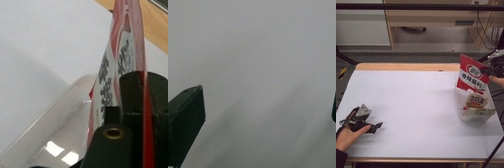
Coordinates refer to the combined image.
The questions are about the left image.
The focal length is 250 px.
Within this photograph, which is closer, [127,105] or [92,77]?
[127,105]

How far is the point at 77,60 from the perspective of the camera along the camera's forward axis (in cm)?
35.4

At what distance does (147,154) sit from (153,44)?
32.7 centimetres

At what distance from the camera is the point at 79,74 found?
0.345 meters

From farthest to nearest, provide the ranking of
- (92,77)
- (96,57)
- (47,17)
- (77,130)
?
(47,17)
(96,57)
(77,130)
(92,77)

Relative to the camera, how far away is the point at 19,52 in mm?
354

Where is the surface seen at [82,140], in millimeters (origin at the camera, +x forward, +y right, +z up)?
(306, 0, -68)

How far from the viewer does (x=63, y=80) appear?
339mm

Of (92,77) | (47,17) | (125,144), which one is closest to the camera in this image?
(125,144)

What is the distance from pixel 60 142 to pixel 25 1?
8.74 inches

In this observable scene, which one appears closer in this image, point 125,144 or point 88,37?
point 125,144

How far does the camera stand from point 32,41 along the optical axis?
1.192 ft

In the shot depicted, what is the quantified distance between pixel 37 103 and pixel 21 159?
0.069 m

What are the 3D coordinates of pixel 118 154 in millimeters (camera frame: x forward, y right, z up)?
(63, 9, -18)

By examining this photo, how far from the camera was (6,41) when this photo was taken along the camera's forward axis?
0.360 m

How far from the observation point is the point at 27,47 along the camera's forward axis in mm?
359

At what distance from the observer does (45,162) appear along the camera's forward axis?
293 mm

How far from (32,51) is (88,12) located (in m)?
0.109

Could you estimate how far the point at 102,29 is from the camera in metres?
0.381

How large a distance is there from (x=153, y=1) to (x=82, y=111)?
1086 millimetres

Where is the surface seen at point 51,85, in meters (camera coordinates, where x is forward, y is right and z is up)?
(0.335, -0.040, -0.001)

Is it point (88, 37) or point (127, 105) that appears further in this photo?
point (88, 37)
